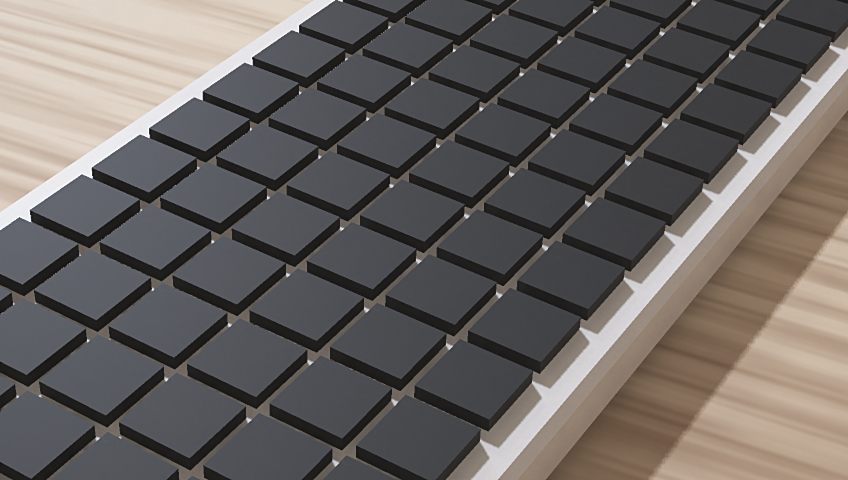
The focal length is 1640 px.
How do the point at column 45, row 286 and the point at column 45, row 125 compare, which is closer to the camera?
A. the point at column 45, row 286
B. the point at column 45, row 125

A

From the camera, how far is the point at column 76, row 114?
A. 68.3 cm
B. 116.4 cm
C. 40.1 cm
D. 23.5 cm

C

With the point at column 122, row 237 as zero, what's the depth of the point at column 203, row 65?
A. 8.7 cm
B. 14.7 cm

A

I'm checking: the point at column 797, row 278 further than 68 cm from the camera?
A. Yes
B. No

B

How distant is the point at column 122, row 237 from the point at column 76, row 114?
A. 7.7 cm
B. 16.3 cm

A

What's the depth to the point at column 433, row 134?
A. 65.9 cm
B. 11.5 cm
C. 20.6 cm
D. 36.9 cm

D

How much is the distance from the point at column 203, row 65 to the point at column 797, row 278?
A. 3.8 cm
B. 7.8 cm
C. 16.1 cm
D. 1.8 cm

C

